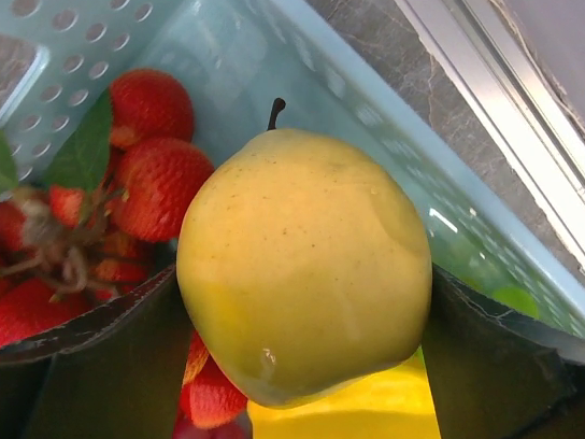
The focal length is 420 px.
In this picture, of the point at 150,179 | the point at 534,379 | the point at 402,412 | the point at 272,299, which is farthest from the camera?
the point at 402,412

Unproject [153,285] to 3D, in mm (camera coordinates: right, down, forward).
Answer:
(-38, 18, 116)

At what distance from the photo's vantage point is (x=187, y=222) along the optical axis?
11.8 cm

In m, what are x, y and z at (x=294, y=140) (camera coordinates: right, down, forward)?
(0.001, -0.023, 0.121)

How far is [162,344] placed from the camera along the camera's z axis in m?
0.11

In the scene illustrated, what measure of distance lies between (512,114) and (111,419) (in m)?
0.21

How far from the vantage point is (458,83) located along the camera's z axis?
0.18 meters

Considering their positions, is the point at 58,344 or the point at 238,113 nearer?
the point at 58,344

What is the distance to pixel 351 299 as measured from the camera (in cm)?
10.2

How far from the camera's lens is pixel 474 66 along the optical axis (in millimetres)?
200

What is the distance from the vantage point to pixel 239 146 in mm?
191

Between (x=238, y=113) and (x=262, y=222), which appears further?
(x=238, y=113)

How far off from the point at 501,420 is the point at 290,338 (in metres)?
0.05

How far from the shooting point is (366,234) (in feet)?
0.34

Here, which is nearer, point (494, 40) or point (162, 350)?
point (162, 350)

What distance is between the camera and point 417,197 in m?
0.18

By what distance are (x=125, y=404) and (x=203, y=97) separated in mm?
135

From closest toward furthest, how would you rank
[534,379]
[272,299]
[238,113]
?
[534,379] → [272,299] → [238,113]

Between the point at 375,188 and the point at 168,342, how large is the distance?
70 mm

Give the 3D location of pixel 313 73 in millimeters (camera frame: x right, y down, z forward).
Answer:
(9, -61, 175)

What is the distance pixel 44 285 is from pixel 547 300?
17.6 cm

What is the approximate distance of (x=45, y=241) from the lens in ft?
0.48

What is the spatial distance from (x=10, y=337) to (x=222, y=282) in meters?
0.10
